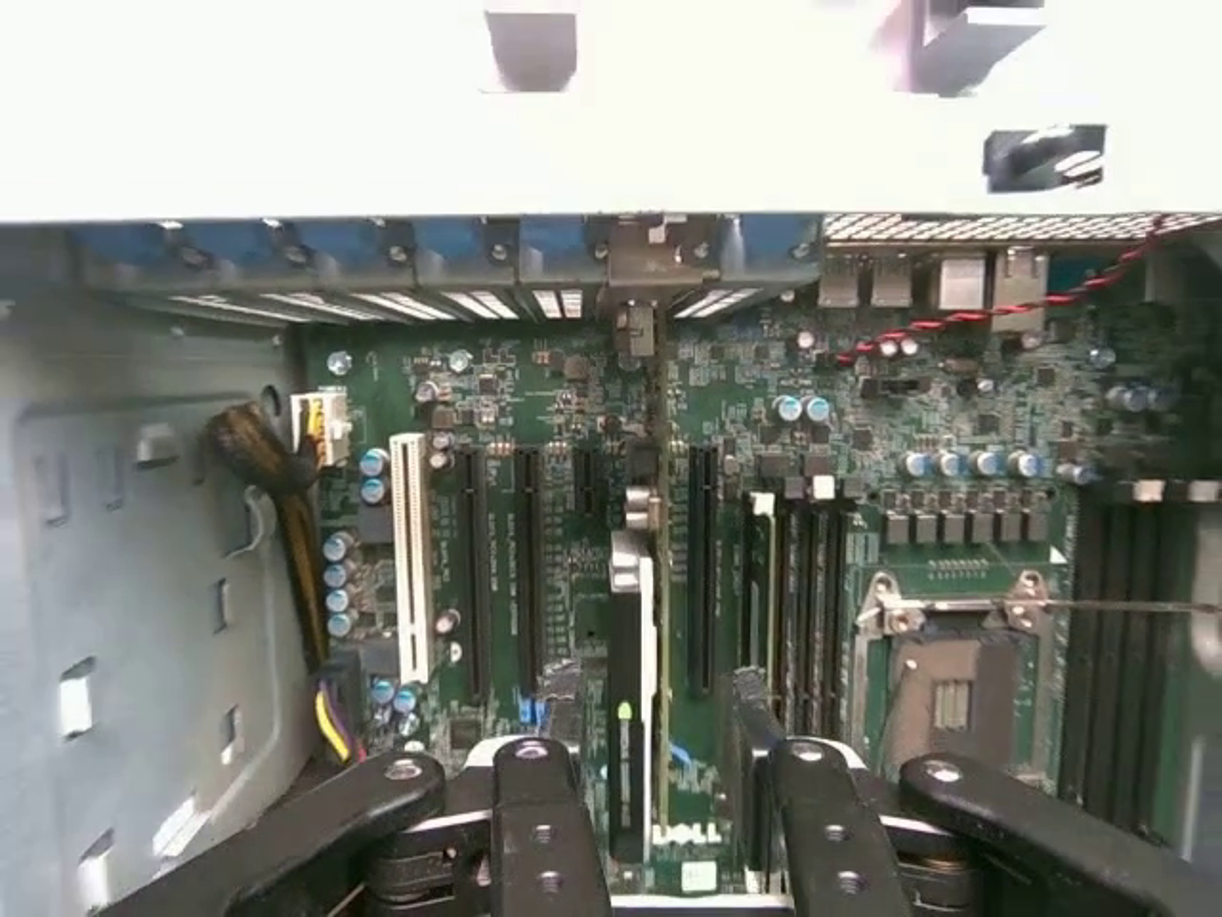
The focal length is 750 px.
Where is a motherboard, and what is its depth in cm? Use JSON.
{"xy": [604, 514], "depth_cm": 27.1}
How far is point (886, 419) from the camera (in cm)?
27.0
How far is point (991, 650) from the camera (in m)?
0.279
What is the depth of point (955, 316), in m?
0.221
